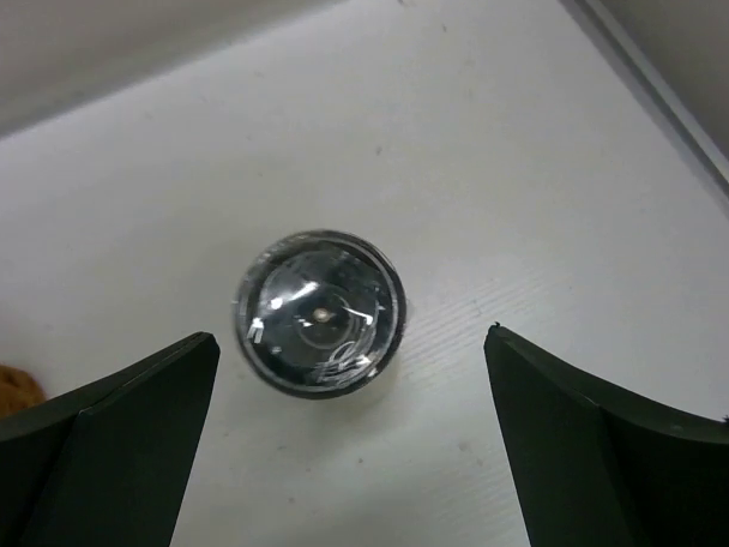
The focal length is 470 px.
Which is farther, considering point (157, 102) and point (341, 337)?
point (157, 102)

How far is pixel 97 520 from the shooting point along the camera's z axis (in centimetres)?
8.3

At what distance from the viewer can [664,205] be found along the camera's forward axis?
315 millimetres

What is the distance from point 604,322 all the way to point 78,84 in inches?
16.41

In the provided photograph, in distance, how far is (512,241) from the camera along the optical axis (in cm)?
31.1

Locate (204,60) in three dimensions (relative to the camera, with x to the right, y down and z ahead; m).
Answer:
(-0.125, -0.166, 0.368)

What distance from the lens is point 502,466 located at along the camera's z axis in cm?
26.9

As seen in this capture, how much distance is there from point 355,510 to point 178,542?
103 millimetres

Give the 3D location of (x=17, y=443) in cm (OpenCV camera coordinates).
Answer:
(-4.9, 2.4, 6.6)

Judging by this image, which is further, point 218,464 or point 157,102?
point 157,102

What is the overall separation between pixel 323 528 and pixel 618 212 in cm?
27.3

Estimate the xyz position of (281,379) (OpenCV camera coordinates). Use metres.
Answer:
(-0.029, 0.036, 0.161)

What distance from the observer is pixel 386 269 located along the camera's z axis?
169mm

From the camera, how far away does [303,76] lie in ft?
1.177

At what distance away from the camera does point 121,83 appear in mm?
364

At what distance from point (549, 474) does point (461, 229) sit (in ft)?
0.757

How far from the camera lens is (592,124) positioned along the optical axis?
13.22 inches

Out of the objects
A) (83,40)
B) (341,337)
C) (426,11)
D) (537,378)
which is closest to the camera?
(537,378)

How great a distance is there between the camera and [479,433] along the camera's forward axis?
0.275 meters

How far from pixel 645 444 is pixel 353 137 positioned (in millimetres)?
306

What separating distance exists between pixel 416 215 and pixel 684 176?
7.34 inches

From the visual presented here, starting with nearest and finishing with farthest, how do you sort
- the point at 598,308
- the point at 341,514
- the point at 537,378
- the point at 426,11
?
the point at 537,378
the point at 341,514
the point at 598,308
the point at 426,11
